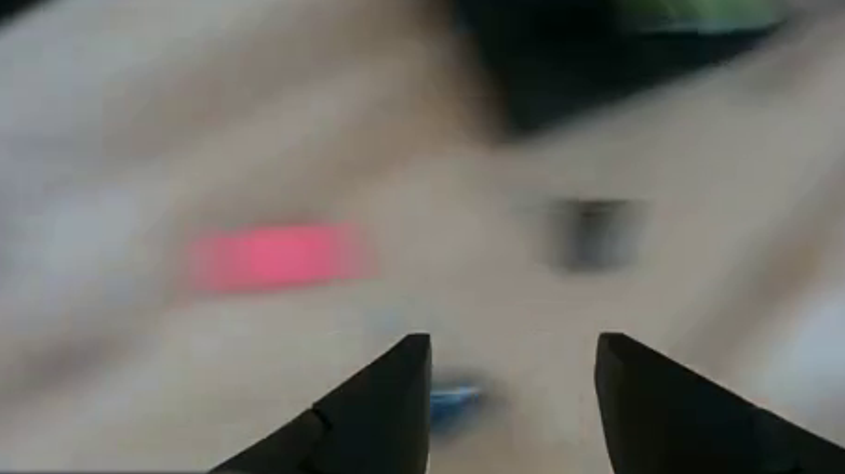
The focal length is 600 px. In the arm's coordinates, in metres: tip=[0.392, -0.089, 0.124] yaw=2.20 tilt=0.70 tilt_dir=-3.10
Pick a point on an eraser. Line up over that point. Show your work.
Eraser: at (276, 261)
Where the gripper would land: (345, 377)
Error right in the picture ≈ -0.028 m
Error up in the picture ≈ 0.043 m
Picture right, in the arm's axes = (cos(yaw), sin(yaw)) = (cos(2.20), sin(2.20)) = (-0.589, 0.808)
Picture up, in the arm's axes = (-sin(yaw), cos(yaw)) = (-0.808, -0.589)
Move = error right × picture right + error up × picture up = -0.028 × (-0.589, 0.808) + 0.043 × (-0.808, -0.589) = (-0.018, -0.048) m
Target = tip + move = (0.392, -0.089) + (-0.018, -0.048) = (0.374, -0.137) m
Distance to move = √((-0.018)² + (-0.048)²) = 0.051 m
Lined up already (within 0.02 m)? 0.051 ≥ 0.02, so no
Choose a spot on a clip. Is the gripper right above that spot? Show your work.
Clip: at (589, 229)
Where the gripper would land: (345, 377)
Error right in the picture ≈ 0.108 m
Error up in the picture ≈ 0.067 m
Picture right, in the arm's axes = (cos(yaw), sin(yaw)) = (cos(2.20), sin(2.20)) = (-0.589, 0.808)
Picture up, in the arm's axes = (-sin(yaw), cos(yaw)) = (-0.808, -0.589)
Move = error right × picture right + error up × picture up = 0.108 × (-0.589, 0.808) + 0.067 × (-0.808, -0.589) = (-0.118, 0.048) m
Target = tip + move = (0.392, -0.089) + (-0.118, 0.048) = (0.274, -0.041) m
Distance to move = √((-0.118)² + 0.048²) = 0.127 m
Lined up (within 0.02 m)? 0.127 ≥ 0.02, so no
